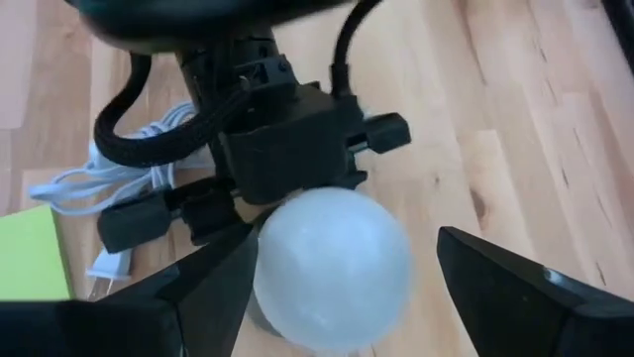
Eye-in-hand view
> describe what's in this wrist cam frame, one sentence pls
A wrist camera looks down at a light wood surface with a shiny white rounded object between two dark gripper fingers, black hardware with cables behind it, a pale cord with a plug, and a flat bright green item at the left.
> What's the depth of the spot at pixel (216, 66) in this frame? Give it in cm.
15.1 cm
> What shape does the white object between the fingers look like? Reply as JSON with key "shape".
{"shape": "round"}
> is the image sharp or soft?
It's a bit soft and blurry overall, especially the dark parts close to the camera.
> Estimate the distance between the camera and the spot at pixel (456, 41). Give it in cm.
31.5 cm
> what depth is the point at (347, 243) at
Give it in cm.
11.5 cm
